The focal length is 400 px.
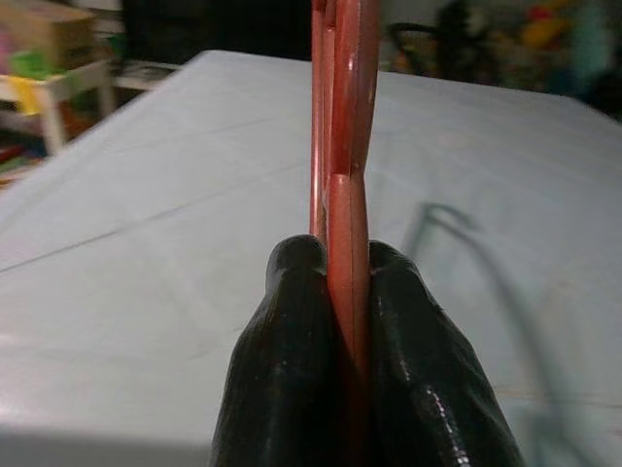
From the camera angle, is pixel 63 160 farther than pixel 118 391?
Yes

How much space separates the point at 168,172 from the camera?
0.304m

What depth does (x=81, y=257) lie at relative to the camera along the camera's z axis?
0.683ft

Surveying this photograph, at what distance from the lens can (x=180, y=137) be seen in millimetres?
367

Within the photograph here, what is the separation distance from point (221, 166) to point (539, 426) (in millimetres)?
270

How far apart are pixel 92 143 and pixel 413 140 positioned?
322 mm

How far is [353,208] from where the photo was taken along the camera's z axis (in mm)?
75

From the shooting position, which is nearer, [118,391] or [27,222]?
[118,391]

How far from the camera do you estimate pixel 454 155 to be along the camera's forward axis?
0.427m

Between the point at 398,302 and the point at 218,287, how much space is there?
155 millimetres

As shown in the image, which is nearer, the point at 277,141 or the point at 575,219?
the point at 575,219

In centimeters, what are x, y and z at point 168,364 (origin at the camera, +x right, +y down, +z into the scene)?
(-6.0, 5.4, 16.3)

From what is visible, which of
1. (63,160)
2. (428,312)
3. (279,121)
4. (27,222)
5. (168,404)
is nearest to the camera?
(428,312)

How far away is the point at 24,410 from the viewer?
0.454 ft

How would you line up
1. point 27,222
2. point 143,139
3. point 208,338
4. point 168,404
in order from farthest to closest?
point 143,139 → point 27,222 → point 208,338 → point 168,404

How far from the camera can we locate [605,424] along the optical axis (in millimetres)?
171

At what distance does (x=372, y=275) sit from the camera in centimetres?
7.4

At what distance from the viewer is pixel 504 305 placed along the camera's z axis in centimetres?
22.8

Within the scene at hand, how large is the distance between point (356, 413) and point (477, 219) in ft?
0.905

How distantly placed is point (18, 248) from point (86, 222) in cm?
3.7

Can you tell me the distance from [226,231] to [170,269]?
1.90 inches

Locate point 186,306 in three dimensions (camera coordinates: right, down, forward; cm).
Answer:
(-6.2, 3.6, 19.1)

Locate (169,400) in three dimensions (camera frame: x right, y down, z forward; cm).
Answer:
(-5.5, 6.4, 15.0)
